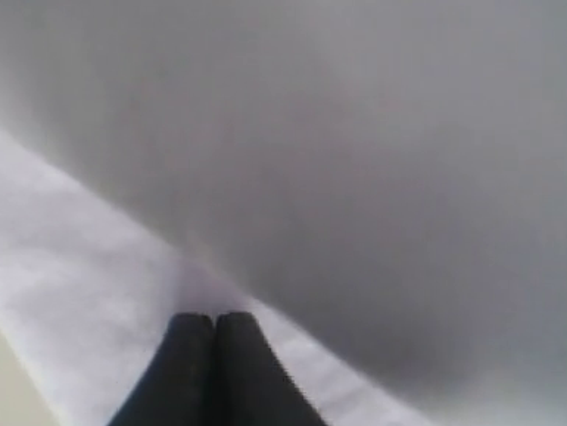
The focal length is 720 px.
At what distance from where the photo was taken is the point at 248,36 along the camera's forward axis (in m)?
0.121

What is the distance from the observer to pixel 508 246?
0.420 feet

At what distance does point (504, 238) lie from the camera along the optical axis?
0.419 feet

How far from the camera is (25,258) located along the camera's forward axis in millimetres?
136

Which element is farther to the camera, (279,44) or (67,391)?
(67,391)

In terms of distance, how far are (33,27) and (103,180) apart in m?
0.030

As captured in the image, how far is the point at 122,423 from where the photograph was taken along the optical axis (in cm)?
8.3

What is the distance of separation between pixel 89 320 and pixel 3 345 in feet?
0.075

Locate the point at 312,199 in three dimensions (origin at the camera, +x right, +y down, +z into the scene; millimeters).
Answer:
(5, -2, 128)

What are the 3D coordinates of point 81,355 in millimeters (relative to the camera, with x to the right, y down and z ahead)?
(-40, 28, 141)

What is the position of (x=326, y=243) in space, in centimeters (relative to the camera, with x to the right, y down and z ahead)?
(0.7, 0.5, 12.9)

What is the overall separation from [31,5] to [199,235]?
5.1 cm

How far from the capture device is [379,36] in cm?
11.9

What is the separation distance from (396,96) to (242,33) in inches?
1.09

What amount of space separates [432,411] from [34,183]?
0.083 metres

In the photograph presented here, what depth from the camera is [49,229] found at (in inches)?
5.22

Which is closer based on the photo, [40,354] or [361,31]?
[361,31]

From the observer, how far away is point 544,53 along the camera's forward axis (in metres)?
0.117

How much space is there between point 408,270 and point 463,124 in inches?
1.06

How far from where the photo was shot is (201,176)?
0.422ft
